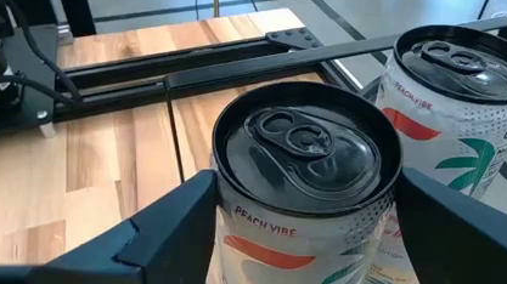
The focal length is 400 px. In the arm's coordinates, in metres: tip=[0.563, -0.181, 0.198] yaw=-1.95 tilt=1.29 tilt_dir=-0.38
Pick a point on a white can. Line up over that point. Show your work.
White can: pixel (308, 174)
Going straight down, the gripper lands at: (311, 183)
Gap right in the picture ~ -0.001 m
Gap up in the picture ~ 0.000 m
Picture right, in the arm's axes = (cos(yaw), sin(yaw)) = (cos(-1.95), sin(-1.95)) = (-0.370, -0.929)
Picture up, in the arm's axes = (-sin(yaw), cos(yaw)) = (0.929, -0.370)
Move = gap right * picture right + gap up * picture up = -0.001 * (-0.370, -0.929) + 0.000 * (0.929, -0.370) = (0.000, 0.001) m
Goal = tip + move = (0.563, -0.181) + (0.000, 0.001) = (0.563, -0.180) m
Distance to move = sqrt(0.000**2 + 0.001**2) = 0.001 m
Lined up already (within 0.02 m)? 0.001 < 0.02, so yes
